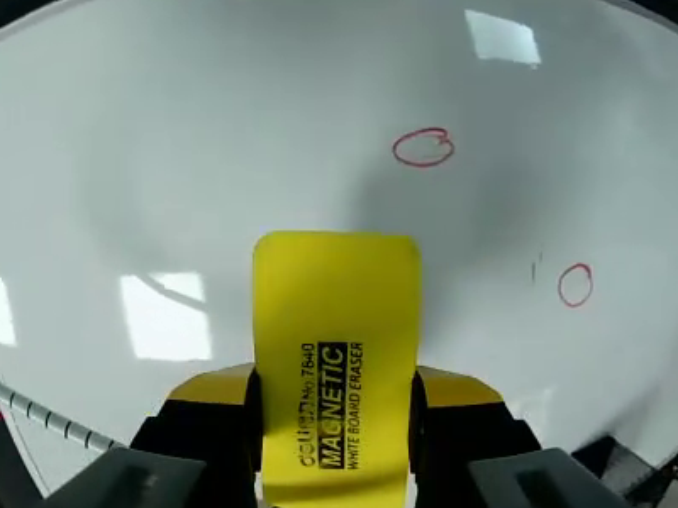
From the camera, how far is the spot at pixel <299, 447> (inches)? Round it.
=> About 4 in.
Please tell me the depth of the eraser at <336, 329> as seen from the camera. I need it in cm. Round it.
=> About 9 cm.
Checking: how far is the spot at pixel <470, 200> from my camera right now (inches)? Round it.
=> About 8 in.
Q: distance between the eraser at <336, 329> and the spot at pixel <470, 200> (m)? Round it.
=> About 0.15 m.
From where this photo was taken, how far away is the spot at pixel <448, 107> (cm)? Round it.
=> About 20 cm.
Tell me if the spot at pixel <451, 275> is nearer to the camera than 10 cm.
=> No.
